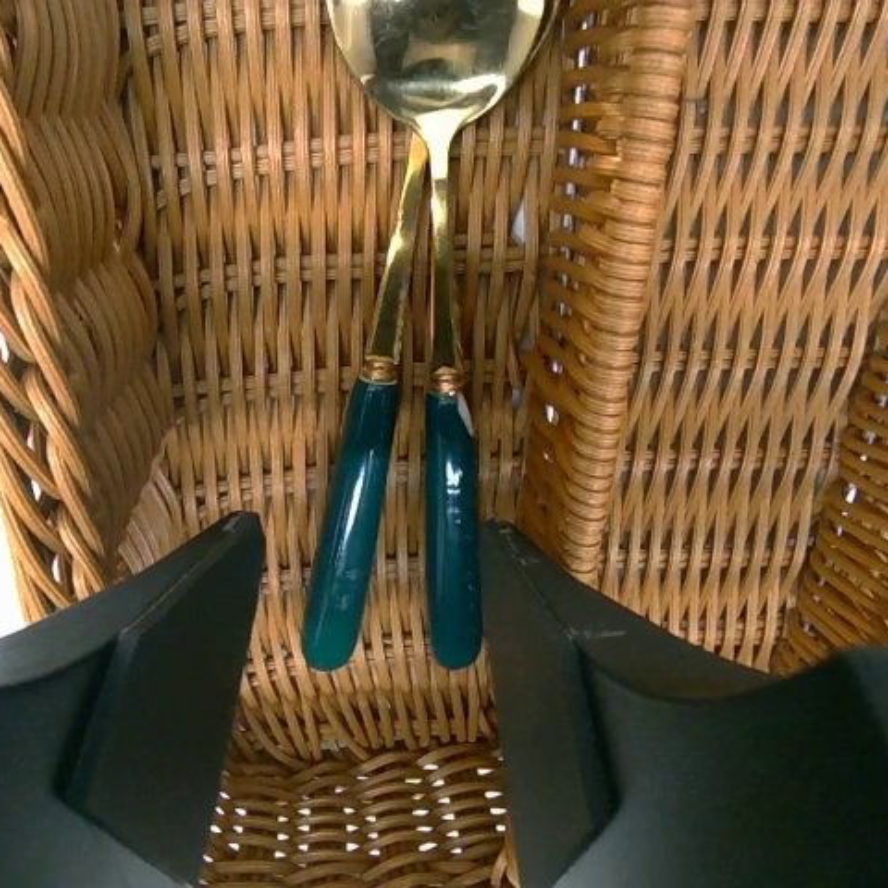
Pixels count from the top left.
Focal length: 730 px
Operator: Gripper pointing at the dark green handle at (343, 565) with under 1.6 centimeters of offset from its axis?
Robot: no
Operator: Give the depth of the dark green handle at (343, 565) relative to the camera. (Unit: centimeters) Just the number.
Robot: 18.0
